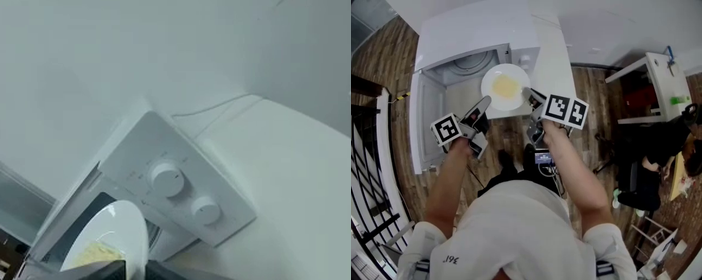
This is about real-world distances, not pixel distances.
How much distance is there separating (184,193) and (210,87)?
1.548 ft

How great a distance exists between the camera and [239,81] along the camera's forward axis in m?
0.627

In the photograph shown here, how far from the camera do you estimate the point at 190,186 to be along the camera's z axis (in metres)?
0.234

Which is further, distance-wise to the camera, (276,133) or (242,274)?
(276,133)

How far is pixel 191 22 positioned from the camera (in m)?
0.540

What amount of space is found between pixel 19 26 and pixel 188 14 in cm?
55.6

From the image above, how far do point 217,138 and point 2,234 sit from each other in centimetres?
504.8

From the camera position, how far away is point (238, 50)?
589 mm

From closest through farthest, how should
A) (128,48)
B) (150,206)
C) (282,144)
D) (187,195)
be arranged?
(187,195)
(150,206)
(282,144)
(128,48)

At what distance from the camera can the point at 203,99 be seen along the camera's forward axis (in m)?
0.635

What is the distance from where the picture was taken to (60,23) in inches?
18.61

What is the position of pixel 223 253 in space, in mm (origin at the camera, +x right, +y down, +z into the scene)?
(97, 202, 292)

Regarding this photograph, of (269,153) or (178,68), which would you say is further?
(178,68)

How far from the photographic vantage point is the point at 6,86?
498 mm

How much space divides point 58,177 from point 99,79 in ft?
1.497

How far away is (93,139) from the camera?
0.630 meters

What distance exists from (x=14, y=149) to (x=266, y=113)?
0.930 meters

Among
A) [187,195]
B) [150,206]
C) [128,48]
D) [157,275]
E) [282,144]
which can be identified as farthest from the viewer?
[128,48]

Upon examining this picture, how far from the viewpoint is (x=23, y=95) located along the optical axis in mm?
525

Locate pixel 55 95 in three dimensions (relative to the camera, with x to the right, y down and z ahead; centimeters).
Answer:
(-41.1, -17.5, 55.0)

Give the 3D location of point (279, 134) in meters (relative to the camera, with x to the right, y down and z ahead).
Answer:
(0.232, -0.018, 0.396)

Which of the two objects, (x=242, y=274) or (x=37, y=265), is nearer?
(x=242, y=274)

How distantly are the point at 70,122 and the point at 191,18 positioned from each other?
0.535m
